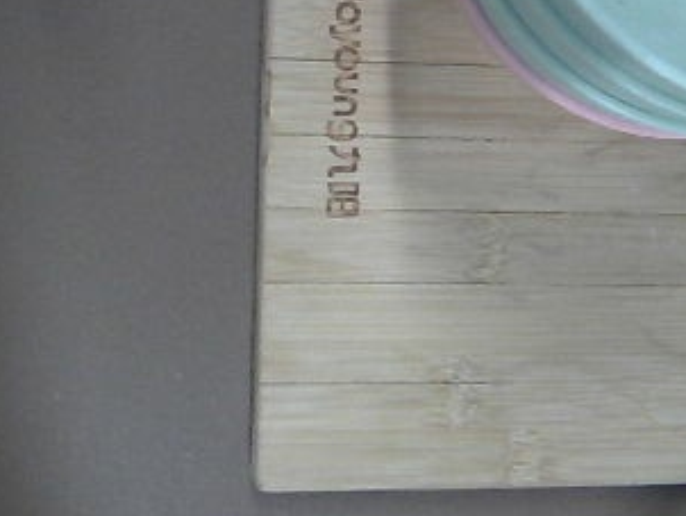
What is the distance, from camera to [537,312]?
0.330 m

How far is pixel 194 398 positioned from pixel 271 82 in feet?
0.330

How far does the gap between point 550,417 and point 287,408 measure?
82 millimetres

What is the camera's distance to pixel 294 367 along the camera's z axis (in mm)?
320

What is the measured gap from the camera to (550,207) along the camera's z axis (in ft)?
1.070

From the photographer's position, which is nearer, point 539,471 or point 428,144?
point 428,144

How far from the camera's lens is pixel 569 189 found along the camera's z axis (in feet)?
1.072

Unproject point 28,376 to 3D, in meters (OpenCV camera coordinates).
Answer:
(-0.096, 0.036, 0.320)

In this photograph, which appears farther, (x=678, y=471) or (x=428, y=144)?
(x=678, y=471)

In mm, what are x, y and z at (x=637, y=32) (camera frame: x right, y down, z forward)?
(72, -55, 258)

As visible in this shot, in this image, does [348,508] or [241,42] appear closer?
[241,42]

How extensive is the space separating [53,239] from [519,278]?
142 mm

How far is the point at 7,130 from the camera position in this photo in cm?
30.8

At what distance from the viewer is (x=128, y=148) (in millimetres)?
314

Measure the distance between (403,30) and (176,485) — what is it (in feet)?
0.513

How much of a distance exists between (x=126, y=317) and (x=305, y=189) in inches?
2.67

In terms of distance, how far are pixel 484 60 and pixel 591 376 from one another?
0.340ft

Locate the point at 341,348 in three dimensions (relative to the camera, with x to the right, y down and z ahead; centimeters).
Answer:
(-0.1, 2.7, 32.0)

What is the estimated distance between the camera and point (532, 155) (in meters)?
0.323

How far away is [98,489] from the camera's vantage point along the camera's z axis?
0.329 meters

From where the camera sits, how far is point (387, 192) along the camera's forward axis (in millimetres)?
316
